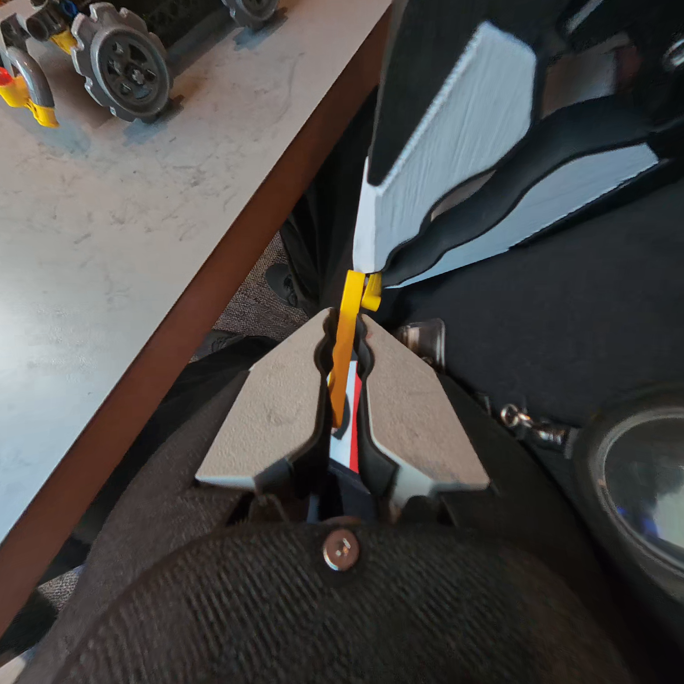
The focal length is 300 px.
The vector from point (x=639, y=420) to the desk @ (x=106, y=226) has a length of 8 in.
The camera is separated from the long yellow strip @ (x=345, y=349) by 5 in.
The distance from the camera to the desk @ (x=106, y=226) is 6 in.
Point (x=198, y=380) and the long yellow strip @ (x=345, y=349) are 5 in apart.
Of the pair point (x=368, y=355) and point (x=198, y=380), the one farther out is point (x=198, y=380).
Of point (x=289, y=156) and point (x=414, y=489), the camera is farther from point (x=289, y=156).
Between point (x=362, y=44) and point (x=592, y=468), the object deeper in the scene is point (x=362, y=44).
